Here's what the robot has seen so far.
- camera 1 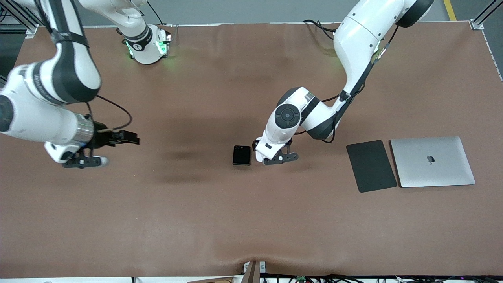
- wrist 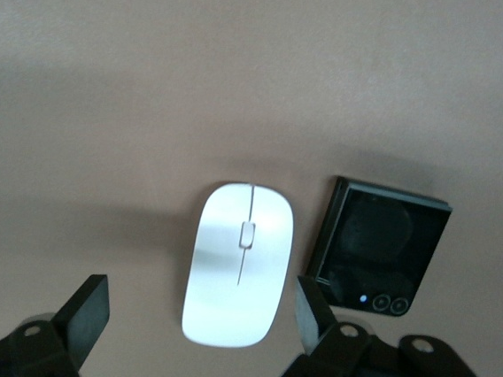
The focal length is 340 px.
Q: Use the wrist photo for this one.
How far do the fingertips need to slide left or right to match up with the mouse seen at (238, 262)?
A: right by 1.9 cm
